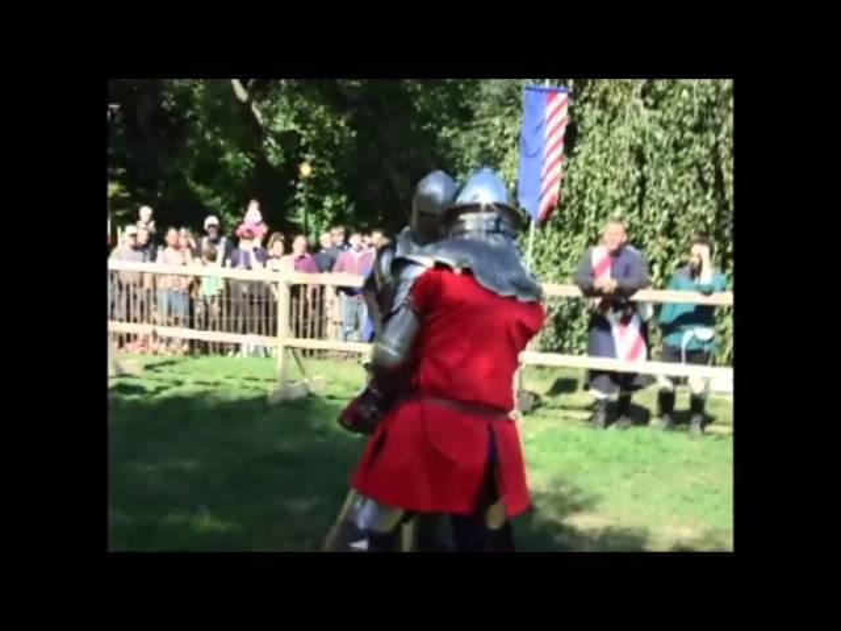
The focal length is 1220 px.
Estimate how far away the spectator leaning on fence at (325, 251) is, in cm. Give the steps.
Endpoints: (330, 230), (321, 272)
Real span ≈ 28.1 cm
Span in pixels = sqrt((330 - 321)^2 + (272 - 230)^2) = 43 px
Depth = focal length * real span / span in pixels = 1220 * 28.1 / 43 = 797.3 cm
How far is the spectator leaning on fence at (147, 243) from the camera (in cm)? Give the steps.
Endpoints: (141, 228), (150, 261)
Real span ≈ 22.6 cm
Span in pixels = sqrt((150 - 141)^2 + (261 - 228)^2) = 34 px
Depth = focal length * real span / span in pixels = 1220 * 22.6 / 34 = 810.9 cm
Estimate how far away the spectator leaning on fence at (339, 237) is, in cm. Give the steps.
Endpoints: (337, 225), (340, 251)
Real span ≈ 17.9 cm
Span in pixels = sqrt((340 - 337)^2 + (251 - 225)^2) = 26 px
Depth = focal length * real span / span in pixels = 1220 * 17.9 / 26 = 839.9 cm
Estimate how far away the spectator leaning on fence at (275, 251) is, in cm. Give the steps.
Endpoints: (277, 232), (275, 270)
Real span ≈ 25.0 cm
Span in pixels = sqrt((277 - 275)^2 + (270 - 232)^2) = 38 px
Depth = focal length * real span / span in pixels = 1220 * 25.0 / 38 = 802.6 cm
